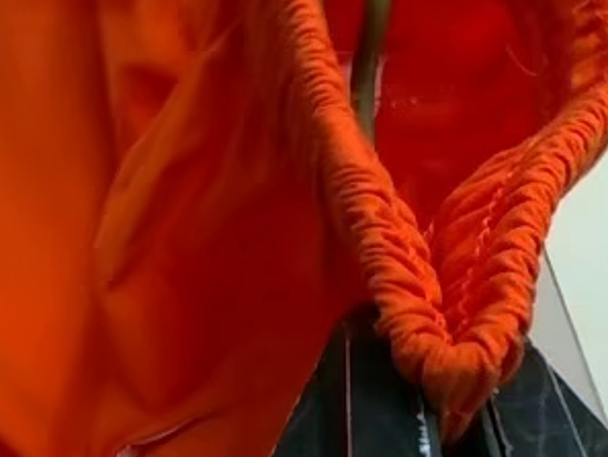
Tell me the distance between pixel (48, 156) and pixel (84, 19). Report lengths in m. -> 0.041 m
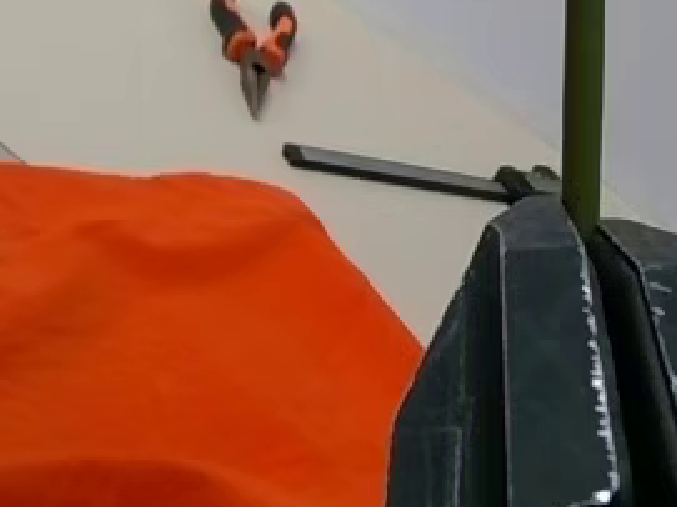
Tell me the distance between pixel (163, 328) and pixel (71, 303). Report lengths in m. -> 0.032 m
